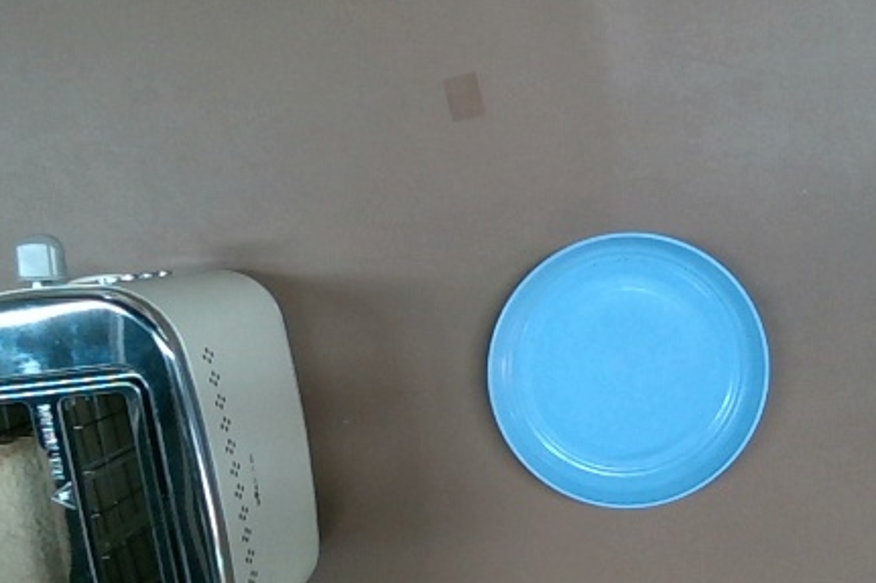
**What would you say the width of the blue plate at pixel (629, 366) is?**
19.9 centimetres

**which of the toaster at pixel (149, 382) and the blue plate at pixel (629, 366) does the camera see from farther away**
The blue plate

